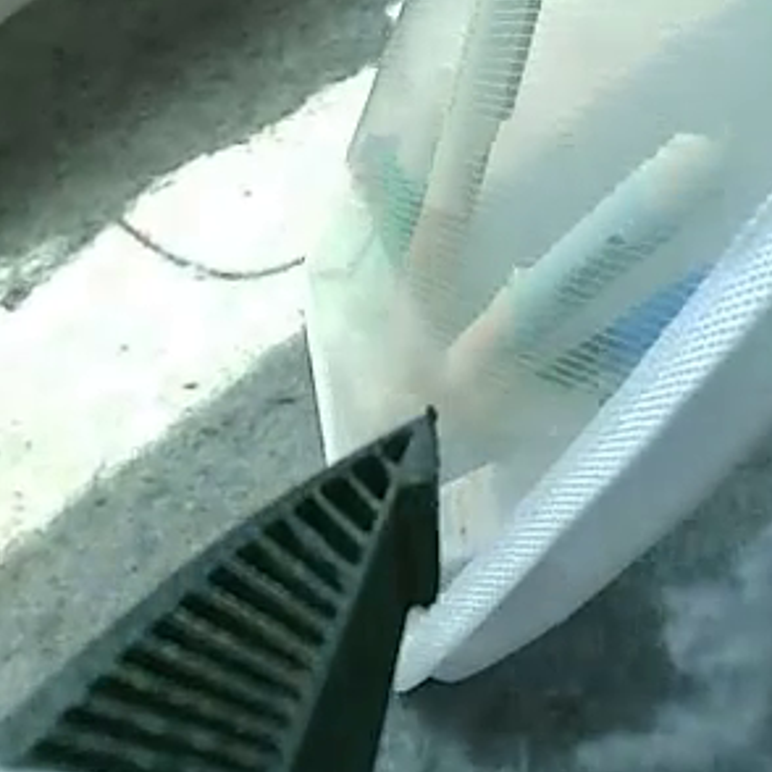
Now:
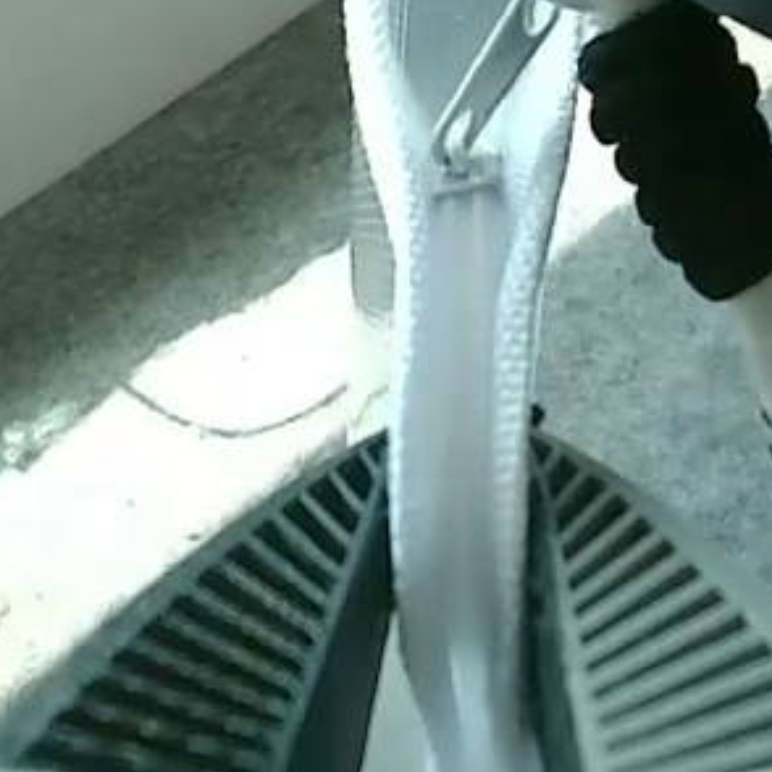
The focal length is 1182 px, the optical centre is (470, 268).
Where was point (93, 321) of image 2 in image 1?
[83, 150]
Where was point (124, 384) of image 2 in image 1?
[118, 219]
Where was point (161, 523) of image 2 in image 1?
[157, 370]
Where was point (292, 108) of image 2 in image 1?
out of view
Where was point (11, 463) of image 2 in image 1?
out of view
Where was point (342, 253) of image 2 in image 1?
[355, 82]
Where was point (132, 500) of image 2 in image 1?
[126, 344]
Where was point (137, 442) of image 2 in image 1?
[132, 282]
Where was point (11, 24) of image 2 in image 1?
out of view
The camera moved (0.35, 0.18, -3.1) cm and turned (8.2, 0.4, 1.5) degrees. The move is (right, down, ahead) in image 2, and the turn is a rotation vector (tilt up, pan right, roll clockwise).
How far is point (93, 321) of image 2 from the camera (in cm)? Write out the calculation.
Same point in image 1: (83, 150)
Lens distortion: small
Corrected for the turn = (83, 150) rotated by (-8.2, -0.4, -1.5) degrees = (74, 330)
Shift in x = 74 - 93 = -19 px
Pixels from centre = 74 - 470 = -396 px
Depth = (focal length * move right - pixels from centre * move ahead) / shift = (1182 * 0.35 - (-396) * (-3.1)) / (-19) = (413.7 - 1227.6) / (-19) = -813.9 / (-19) = 42.8 cm
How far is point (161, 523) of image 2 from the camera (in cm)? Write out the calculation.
Same point in image 1: (157, 370)
Lens distortion: small
Corrected for the turn = (157, 370) rotated by (-8.2, -0.4, -1.5) degrees = (146, 553)
Shift in y = 553 - 523 = 30 px
Pixels from centre = 553 - 268 = 285 px
Depth = (focal length * move down - pixels from centre * move ahead) / shift = (1182 * 0.18 - 285 * (-3.1)) / 30 = (212.76 - (-883.5)) / 30 = 1096.26 / 30 = 36.5 cm
